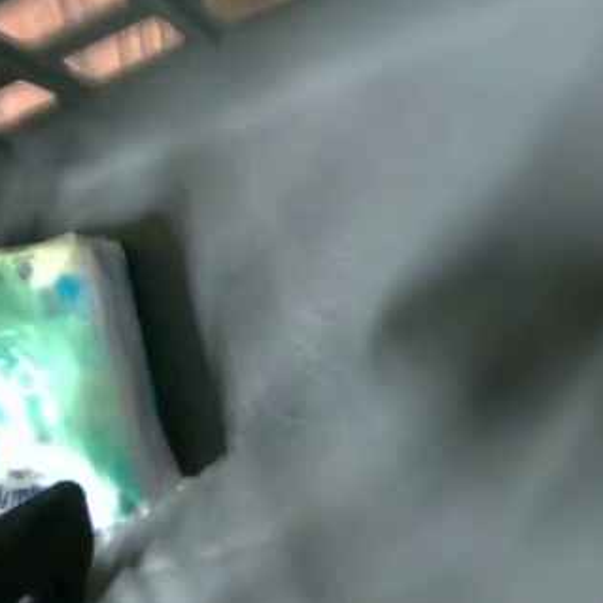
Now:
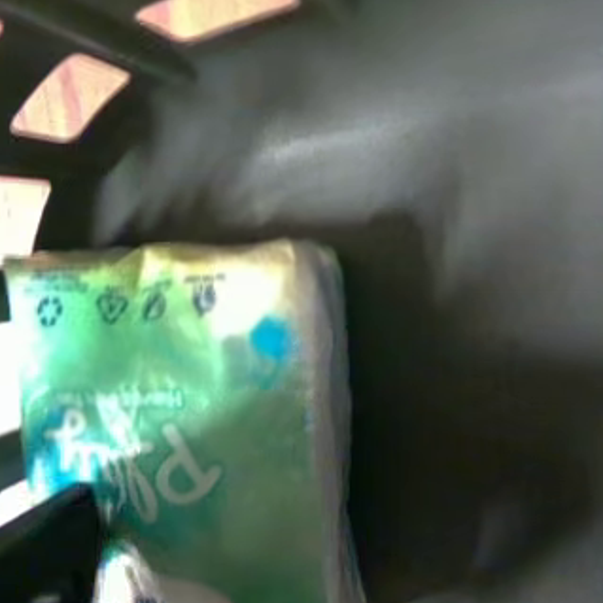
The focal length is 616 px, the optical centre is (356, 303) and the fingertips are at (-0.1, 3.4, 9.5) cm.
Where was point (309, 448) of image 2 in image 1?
[103, 350]
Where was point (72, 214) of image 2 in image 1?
out of view
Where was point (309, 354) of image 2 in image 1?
[93, 294]
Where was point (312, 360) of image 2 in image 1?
[97, 298]
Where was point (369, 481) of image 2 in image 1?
[170, 386]
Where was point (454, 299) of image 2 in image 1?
[196, 260]
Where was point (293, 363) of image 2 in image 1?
[84, 300]
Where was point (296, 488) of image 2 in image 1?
[100, 374]
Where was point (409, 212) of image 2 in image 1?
[162, 211]
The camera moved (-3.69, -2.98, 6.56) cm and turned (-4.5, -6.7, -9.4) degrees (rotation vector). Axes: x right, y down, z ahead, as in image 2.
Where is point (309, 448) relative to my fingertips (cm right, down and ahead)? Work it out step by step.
In image 1: (103, 350)
Lens distortion: small
Corrected for the turn = (103, 350) rotated by (4.5, 6.7, 9.4) degrees = (183, 266)
Disparity in y = 266 − 448 = -182 px
Pixels from centre = 266 − 303 = -37 px
Depth = (focal length × move down − pixels from centre × move ahead) / disparity = (616 × (-2.98) − (-37) × 6.56) / (-182) = (-1835.68 − (-242.72)) / (-182) = -1592.96 / (-182) = 8.8 cm
Right of the camera = (x − centre x) × depth / focal length = (309 − 356) × 8.8 / 616 = -0.7 cm
Down from the camera = (y − centre y) × depth / focal length = (448 − 303) × 8.8 / 616 = 2.1 cm
Offset = (right, down, depth) − fingertips = (-0.7, 2.1, 8.8) − (-0.1, 3.4, 9.5) = (-0.6, -1.3, -0.7) cm
Between the fingers? maybe
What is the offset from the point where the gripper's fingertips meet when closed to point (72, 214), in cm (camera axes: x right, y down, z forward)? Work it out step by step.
In image 1: out of view, so can't triangulate
Depth ≈ 11.2 cm
Right of the camera = (x − centre x) × depth / focal length = (72 − 356) × 11.2 / 616 = -5.2 cm
Down from the camera = (y − centre y) × depth / focal length = (214 − 303) × 11.2 / 616 = -1.6 cm
Offset = (right, down, depth) − fingertips = (-5.2, -1.6, 11.2) − (-0.1, 3.4, 9.5) = (-5.1, -5.0, 1.7) cm
Between the fingers? no
